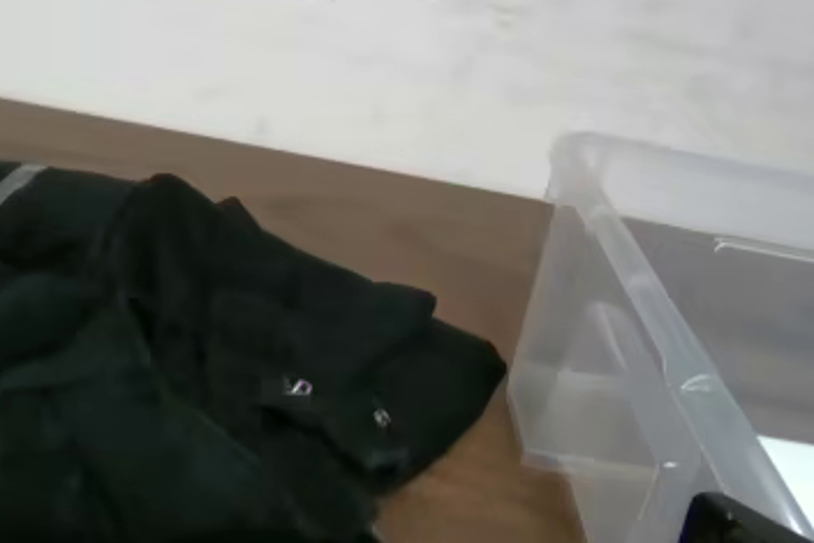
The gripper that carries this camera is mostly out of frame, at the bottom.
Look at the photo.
How far forward of the tool tip is the black garment @ (79, 405), along the tool axis?
Approximately 139 mm.

How far should the hand move laterally to line up with the container @ (778, 354)?
Right 252 mm.

How far should I advance the hand so its fingertips are level with the container @ (778, 354)?
Approximately 266 mm.

Which way must you shift to be aligned with the black garment @ (79, 405): left or right?
Left.

